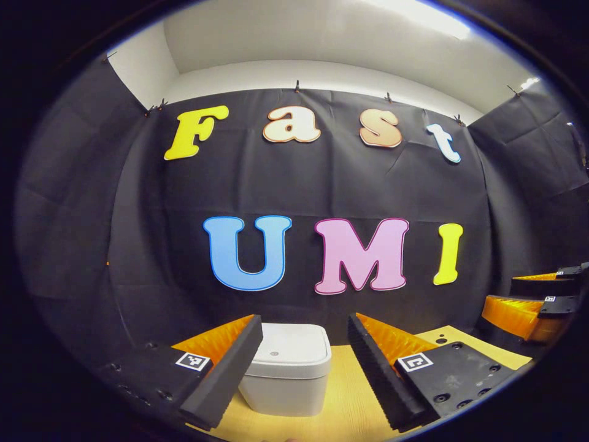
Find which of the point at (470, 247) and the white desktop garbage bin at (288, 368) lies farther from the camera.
From the camera's viewpoint, the farther of the point at (470, 247) and the white desktop garbage bin at (288, 368) is the point at (470, 247).
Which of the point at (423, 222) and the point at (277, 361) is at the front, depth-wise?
When the point at (423, 222) and the point at (277, 361) are compared by distance to the camera, the closer is the point at (277, 361).
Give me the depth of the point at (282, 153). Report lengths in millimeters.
From the lens, the point at (282, 153) is about 734 mm away.
